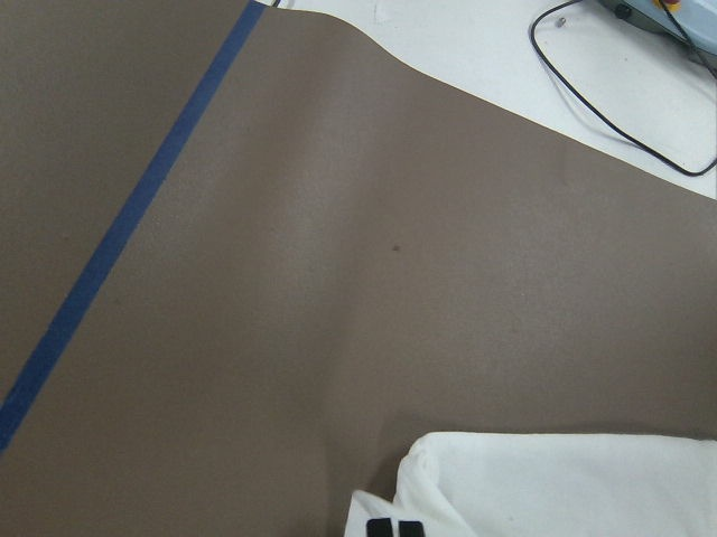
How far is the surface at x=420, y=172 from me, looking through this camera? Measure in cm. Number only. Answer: 28.4
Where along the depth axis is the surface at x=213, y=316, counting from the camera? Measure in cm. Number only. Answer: 22.9
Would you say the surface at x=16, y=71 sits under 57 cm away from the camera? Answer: Yes
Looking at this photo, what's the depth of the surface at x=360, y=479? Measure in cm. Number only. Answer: 21.7
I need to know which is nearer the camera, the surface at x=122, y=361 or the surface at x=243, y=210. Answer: surface at x=122, y=361
